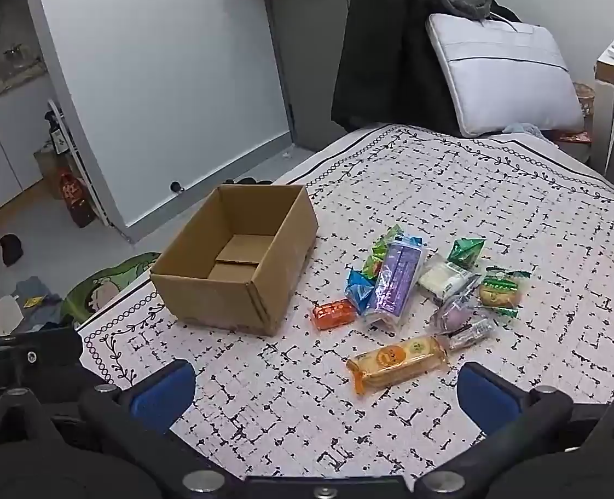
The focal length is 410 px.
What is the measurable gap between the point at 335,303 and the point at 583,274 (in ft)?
1.069

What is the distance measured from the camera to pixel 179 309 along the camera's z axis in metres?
0.507

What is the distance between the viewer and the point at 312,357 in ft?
1.466

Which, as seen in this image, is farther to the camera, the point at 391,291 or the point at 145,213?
the point at 145,213

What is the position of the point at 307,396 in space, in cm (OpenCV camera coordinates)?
(0.0, 15.2, 40.5)

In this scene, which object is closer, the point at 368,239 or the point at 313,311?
the point at 313,311

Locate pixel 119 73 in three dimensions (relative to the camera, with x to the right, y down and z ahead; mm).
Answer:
(-669, -627, 1246)

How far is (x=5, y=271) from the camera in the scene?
1560 mm

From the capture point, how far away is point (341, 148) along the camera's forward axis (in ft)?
2.674

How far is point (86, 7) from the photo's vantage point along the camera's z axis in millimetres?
1052

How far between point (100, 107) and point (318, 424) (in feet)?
4.360

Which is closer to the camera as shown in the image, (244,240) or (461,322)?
(461,322)

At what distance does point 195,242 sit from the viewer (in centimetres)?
56.7

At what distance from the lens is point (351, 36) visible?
0.801 m

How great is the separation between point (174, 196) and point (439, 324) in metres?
1.391

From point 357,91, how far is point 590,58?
25.29 inches

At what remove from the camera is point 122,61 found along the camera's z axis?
1236 millimetres

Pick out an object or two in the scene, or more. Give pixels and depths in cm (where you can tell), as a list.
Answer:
- clear purple-printed packet [396,282]
- long orange-and-yellow wrapped cake [396,362]: 38.9 cm
- small orange packet [333,315]: 47.1 cm
